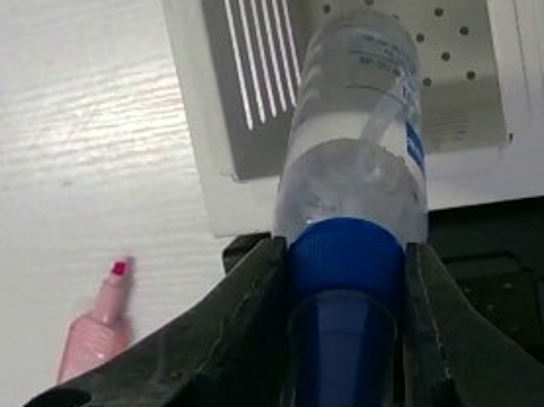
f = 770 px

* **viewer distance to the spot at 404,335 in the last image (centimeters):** 12.7
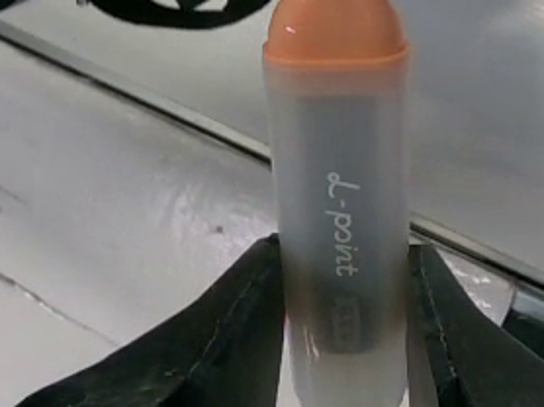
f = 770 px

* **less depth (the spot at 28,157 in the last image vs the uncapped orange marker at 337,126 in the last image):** uncapped orange marker at 337,126 in the last image
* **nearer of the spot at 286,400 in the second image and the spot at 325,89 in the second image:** spot at 325,89 in the second image
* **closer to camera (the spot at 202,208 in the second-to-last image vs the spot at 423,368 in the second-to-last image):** spot at 423,368 in the second-to-last image
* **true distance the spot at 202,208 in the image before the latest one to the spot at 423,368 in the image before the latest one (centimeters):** 27.9
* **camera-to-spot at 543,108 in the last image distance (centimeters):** 37.0
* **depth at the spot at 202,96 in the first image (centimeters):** 20.9
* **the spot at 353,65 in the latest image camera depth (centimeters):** 11.4
